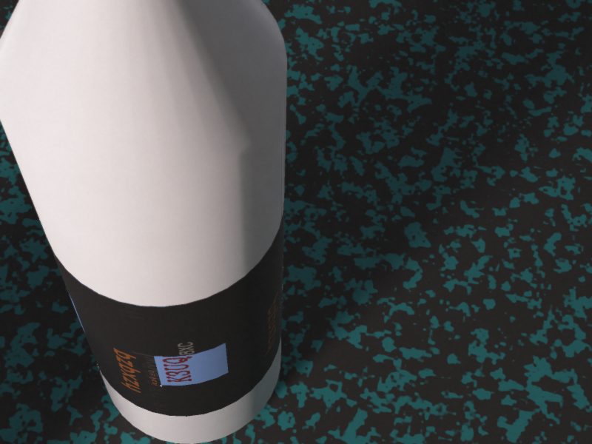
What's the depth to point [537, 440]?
approx. 49.4 cm
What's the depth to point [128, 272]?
approx. 33.3 cm
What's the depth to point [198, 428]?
approx. 47.2 cm
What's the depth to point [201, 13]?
approx. 27.1 cm
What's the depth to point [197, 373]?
approx. 41.2 cm
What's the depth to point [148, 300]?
approx. 35.1 cm
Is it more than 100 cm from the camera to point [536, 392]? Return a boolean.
false
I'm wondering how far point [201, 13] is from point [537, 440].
approx. 30.8 cm
